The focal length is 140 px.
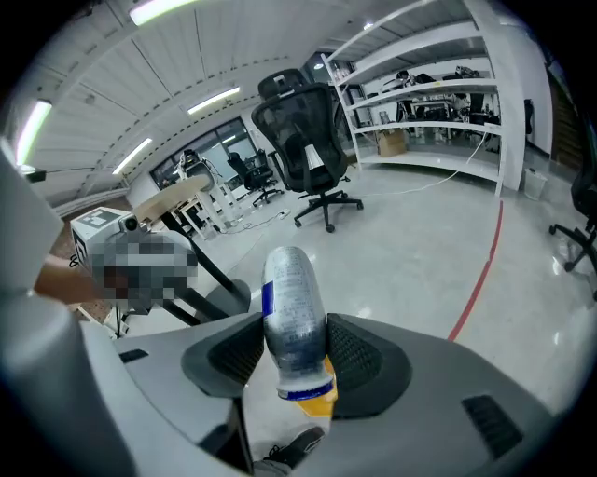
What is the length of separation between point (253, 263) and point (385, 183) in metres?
1.745

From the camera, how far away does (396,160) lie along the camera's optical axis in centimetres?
153.3

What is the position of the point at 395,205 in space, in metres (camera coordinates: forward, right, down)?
(1.096, 0.907, -0.351)

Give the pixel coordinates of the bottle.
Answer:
(293, 313)

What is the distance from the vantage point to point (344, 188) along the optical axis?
180.4cm

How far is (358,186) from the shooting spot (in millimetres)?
1677

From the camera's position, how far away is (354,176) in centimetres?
203.9

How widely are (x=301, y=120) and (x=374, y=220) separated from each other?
916mm

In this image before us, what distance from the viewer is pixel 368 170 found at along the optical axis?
2084mm

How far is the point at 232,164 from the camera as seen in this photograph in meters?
2.379

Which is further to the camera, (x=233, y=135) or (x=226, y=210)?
(x=233, y=135)

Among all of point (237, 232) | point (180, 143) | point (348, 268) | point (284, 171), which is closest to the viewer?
point (348, 268)

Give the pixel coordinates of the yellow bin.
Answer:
[323, 403]

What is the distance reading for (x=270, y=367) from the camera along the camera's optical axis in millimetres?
535

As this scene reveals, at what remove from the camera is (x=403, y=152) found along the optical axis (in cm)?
164.3

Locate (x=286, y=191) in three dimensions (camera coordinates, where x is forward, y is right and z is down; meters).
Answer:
(2.831, -0.175, -1.098)

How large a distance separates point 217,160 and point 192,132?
1264 millimetres

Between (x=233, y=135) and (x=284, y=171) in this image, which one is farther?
(x=233, y=135)

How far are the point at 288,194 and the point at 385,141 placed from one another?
183.9cm
